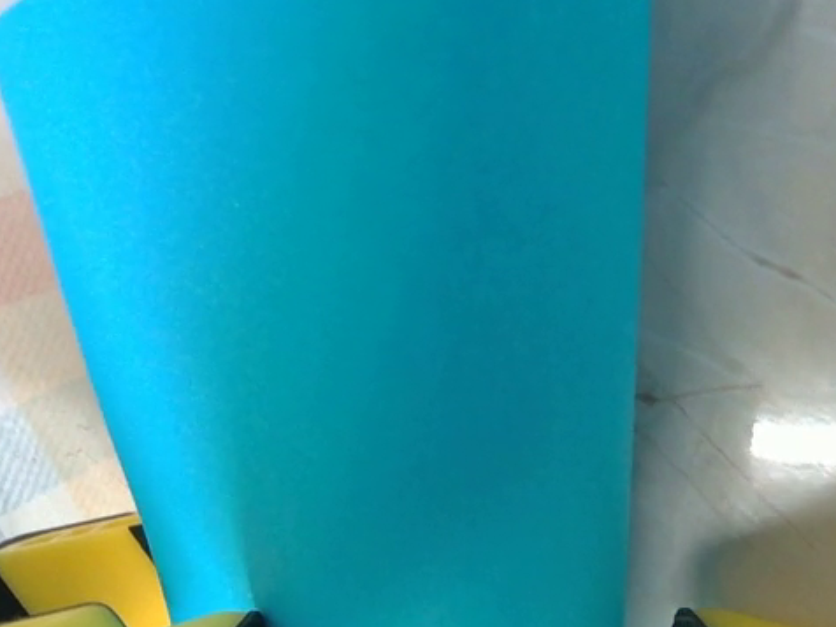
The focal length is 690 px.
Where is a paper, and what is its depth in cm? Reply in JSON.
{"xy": [378, 346], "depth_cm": 6.8}
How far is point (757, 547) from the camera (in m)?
0.085
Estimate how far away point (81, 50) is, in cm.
6.6
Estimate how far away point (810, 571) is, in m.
0.082
